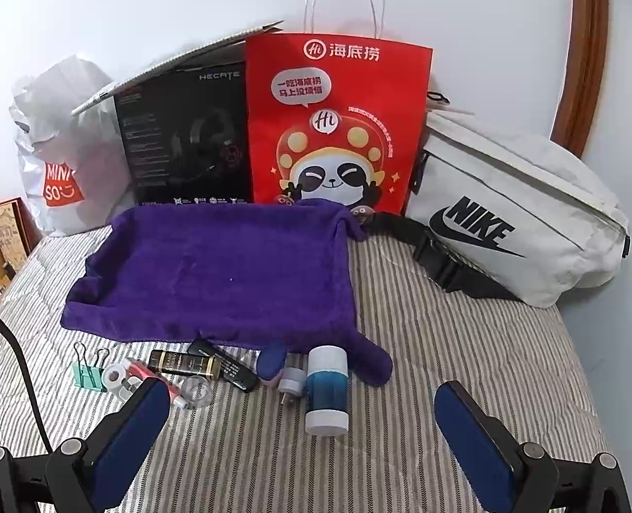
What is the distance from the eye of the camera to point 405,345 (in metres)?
0.310

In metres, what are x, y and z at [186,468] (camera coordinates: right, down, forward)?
(-0.108, 0.175, 0.199)

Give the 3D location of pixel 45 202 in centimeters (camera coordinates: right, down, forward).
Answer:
(-45.0, -10.9, 37.1)

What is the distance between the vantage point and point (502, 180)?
0.333 metres

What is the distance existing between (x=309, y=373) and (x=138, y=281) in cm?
25.7

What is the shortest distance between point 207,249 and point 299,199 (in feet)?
0.483

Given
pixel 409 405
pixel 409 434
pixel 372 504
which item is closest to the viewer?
pixel 372 504

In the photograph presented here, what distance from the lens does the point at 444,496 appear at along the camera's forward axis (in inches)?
7.38

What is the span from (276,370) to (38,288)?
41.9cm

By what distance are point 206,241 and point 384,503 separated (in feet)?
1.250

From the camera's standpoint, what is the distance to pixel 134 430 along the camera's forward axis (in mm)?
69

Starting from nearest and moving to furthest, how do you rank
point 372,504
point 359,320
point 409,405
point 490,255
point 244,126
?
point 372,504, point 409,405, point 359,320, point 490,255, point 244,126

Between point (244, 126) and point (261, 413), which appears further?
point (244, 126)

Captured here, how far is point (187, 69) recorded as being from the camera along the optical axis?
1.124ft

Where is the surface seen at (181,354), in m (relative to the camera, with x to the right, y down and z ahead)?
(-0.130, 0.092, 0.270)

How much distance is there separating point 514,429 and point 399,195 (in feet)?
1.133

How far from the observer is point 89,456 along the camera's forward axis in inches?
2.00

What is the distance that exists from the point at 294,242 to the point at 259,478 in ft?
0.970

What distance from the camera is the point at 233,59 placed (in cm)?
34.5

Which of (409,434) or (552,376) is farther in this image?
(552,376)

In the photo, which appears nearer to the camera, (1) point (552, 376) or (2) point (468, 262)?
(1) point (552, 376)

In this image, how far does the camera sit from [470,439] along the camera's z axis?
0.240ft

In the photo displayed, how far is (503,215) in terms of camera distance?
34.0 centimetres
